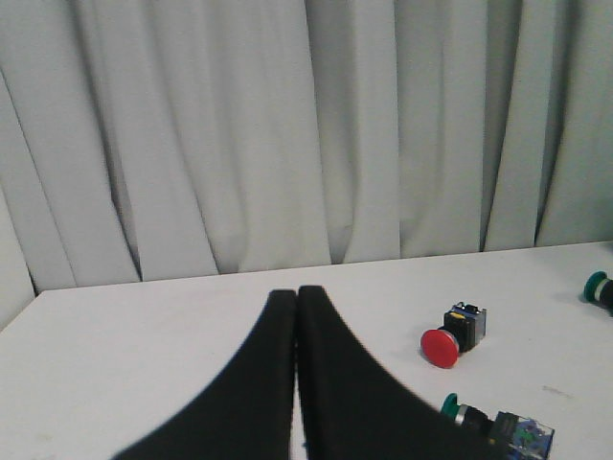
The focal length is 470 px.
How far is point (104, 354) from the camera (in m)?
0.539
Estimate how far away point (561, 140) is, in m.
0.638
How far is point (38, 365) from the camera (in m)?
0.528
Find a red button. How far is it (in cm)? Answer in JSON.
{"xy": [439, 345], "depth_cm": 45.7}
